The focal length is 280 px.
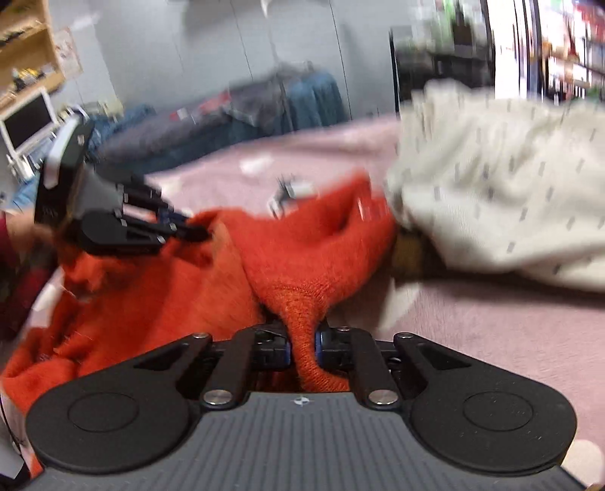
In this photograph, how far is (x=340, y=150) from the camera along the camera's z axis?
40.3 centimetres

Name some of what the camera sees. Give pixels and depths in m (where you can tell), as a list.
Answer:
- sweater (303, 264)
- cream dotted garment (503, 196): 0.142 m

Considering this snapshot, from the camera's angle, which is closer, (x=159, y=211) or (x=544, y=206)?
(x=544, y=206)

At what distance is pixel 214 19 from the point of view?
123.4 centimetres

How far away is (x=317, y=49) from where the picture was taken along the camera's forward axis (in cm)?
120.0

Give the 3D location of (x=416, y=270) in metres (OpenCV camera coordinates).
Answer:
(0.072, 0.014, 0.174)

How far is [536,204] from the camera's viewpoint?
0.13 metres

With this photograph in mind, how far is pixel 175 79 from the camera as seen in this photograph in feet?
5.48

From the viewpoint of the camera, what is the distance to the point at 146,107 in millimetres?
1874

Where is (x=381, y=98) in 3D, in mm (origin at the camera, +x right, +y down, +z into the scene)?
(390, -773, 1262)

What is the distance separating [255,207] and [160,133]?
42.02 inches

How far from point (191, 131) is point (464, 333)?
1.15 meters

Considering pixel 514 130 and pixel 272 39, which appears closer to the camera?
pixel 514 130

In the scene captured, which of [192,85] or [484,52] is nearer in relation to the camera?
[484,52]

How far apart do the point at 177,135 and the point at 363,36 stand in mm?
993

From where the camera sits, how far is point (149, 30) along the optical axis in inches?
55.70

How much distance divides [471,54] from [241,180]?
0.80 metres

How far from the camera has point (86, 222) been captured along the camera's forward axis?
0.19 m
